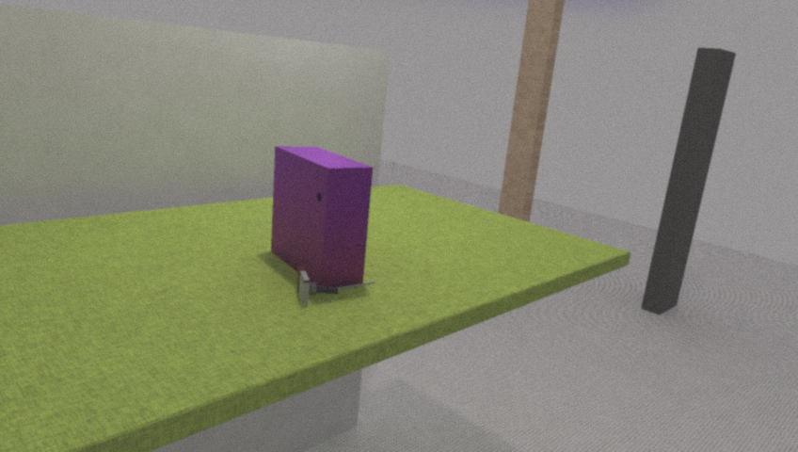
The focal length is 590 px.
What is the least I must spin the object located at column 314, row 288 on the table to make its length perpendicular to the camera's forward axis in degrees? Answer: 1
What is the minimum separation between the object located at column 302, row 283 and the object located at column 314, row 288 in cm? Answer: 0.6
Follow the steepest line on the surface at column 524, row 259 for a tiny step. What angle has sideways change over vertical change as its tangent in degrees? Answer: 90
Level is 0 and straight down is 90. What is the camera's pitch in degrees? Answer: 15
